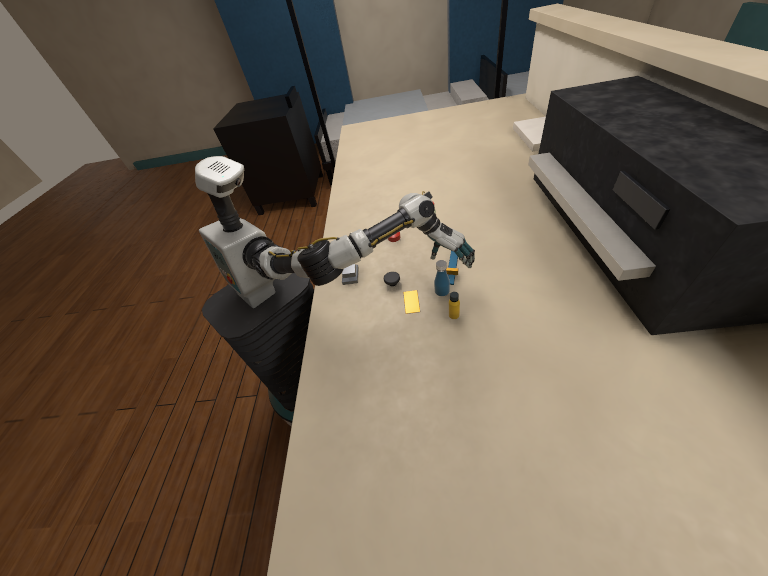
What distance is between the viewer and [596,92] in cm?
115.0

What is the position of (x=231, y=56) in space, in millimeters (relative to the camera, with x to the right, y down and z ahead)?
(-2043, -3102, 4234)

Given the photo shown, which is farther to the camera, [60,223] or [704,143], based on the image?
[60,223]

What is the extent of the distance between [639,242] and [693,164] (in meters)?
0.207

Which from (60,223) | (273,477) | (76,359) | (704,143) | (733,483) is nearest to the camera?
(733,483)

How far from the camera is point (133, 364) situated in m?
2.358

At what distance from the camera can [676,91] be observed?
1.051 meters

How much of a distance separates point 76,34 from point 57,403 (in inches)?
185.31

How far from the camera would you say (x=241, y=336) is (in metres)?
1.168

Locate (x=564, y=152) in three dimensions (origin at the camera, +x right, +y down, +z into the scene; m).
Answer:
(0.680, -0.510, 1.190)

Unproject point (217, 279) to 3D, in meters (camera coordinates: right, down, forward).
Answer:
(-1.531, -0.078, 2.907)

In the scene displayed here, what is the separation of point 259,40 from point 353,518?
4479 millimetres

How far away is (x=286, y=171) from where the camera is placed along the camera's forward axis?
3.235m

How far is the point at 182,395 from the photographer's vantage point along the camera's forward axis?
82.96 inches

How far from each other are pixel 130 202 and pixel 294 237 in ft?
9.700

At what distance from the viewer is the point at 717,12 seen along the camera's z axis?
10.675 feet

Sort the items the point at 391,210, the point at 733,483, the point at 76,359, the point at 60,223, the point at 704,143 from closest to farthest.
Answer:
the point at 733,483, the point at 704,143, the point at 391,210, the point at 76,359, the point at 60,223

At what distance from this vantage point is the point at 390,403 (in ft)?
2.790

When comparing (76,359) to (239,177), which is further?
(76,359)

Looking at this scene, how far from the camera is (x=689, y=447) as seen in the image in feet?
2.240

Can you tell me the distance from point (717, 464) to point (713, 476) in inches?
1.18

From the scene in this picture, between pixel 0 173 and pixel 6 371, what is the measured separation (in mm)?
4679

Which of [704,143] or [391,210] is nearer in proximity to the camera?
[704,143]
